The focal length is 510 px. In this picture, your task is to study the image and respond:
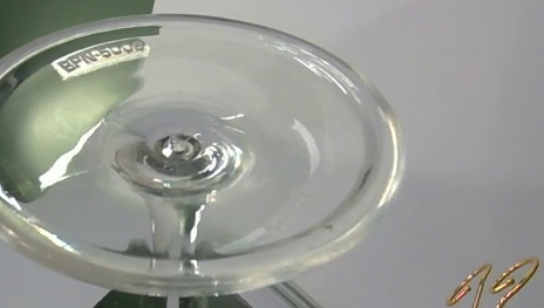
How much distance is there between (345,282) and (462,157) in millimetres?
323

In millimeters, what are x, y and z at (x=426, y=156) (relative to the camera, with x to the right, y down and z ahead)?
(200, 5, 719)

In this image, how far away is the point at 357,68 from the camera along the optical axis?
0.720m

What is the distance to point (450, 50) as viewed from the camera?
645 millimetres

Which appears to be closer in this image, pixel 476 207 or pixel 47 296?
pixel 476 207

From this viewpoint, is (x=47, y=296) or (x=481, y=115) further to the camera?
(x=47, y=296)

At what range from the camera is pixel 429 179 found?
28.77 inches

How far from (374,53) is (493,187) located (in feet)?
0.737

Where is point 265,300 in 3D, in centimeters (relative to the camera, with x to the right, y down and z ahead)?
(-1.3, 27.9, 95.6)

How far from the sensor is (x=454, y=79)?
2.154 feet

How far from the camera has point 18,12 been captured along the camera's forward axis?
1.371m

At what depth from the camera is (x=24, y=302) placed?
0.779m

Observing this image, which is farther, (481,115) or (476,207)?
(476,207)

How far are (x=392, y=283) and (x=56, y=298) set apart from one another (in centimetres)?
55.8

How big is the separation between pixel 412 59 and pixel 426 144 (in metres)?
0.115

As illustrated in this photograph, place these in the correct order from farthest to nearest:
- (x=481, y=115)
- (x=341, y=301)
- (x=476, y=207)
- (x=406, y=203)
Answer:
(x=341, y=301) > (x=406, y=203) > (x=476, y=207) > (x=481, y=115)

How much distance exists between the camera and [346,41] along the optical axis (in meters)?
0.710

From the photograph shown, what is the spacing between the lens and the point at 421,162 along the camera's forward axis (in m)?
0.725

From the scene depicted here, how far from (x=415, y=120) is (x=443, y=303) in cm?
29.7

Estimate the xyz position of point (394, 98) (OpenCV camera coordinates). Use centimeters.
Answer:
(15.5, -7.0, 70.7)

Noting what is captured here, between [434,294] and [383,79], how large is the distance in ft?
1.123

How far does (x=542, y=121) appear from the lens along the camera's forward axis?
625mm

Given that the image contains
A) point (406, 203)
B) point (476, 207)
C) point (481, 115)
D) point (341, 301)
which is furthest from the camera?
point (341, 301)
